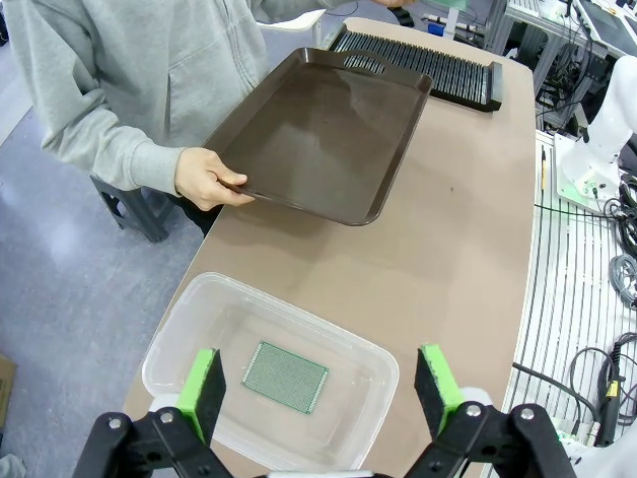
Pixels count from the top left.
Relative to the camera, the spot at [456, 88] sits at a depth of 80.8 cm.
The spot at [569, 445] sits 49.0 cm from the camera.
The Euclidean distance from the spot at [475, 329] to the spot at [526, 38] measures 218.0 cm.
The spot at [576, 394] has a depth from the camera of 57.3 cm.
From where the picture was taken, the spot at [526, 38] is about 181.9 cm away.
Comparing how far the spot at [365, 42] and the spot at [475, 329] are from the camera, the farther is the spot at [365, 42].
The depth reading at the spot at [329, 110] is 62.4 cm.
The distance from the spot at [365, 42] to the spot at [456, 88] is 28.2 cm.
